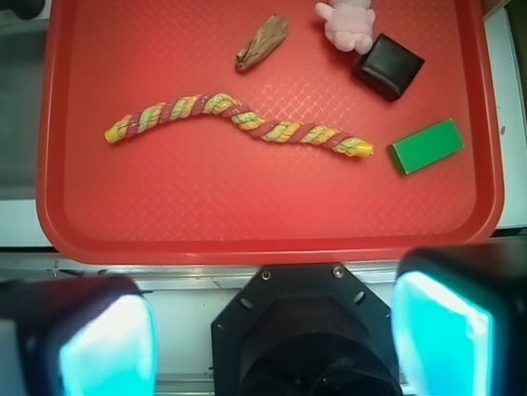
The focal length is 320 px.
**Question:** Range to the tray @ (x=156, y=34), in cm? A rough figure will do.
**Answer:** It's 30 centimeters away.

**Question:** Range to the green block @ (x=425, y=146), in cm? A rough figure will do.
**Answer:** It's 29 centimeters away.

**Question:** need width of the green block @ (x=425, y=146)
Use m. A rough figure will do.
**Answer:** About 0.03 meters.

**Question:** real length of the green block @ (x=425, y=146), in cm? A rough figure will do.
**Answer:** Estimated 7 centimeters.

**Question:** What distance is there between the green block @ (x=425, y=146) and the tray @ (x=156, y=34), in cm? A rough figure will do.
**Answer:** It comes to 27 centimeters.

